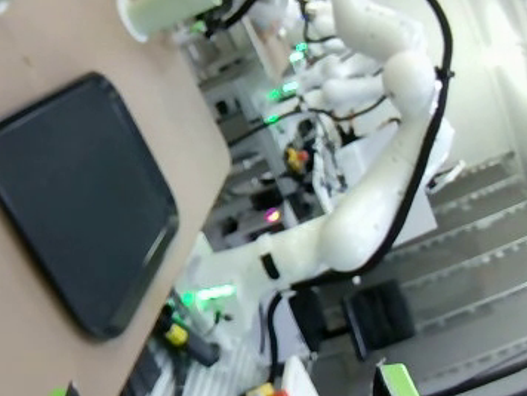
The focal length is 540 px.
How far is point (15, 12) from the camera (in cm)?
62.5
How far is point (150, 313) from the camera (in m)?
0.669
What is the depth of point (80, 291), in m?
0.558
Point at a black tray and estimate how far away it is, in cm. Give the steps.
Pixel: (79, 184)
Edge pixels: (35, 103), (141, 298)
Span in the image = sqrt((141 - 35)**2 + (298 - 103)**2) = 222 px
True span ~ 26.3 cm
Distance = focal length * true span / span in the image = 540 * 26.3 / 222 = 64.0 cm
